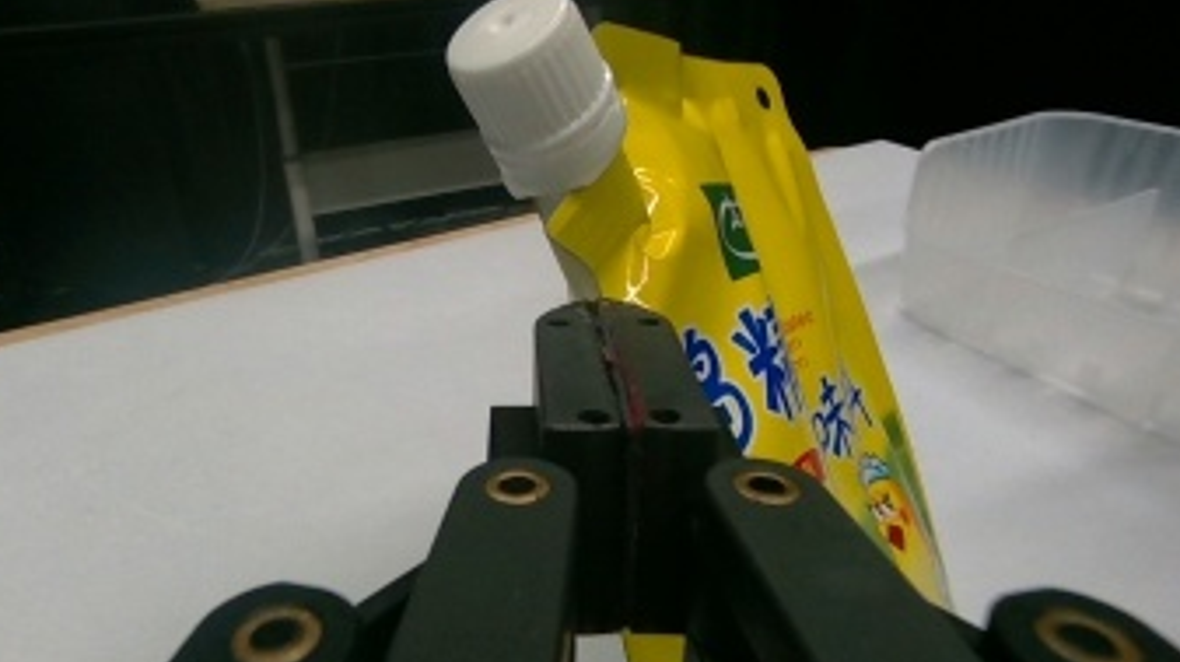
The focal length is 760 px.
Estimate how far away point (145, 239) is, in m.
1.62
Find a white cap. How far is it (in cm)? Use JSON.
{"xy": [530, 68], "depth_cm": 10.3}
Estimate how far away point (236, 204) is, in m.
1.77
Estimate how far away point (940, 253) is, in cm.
38.7
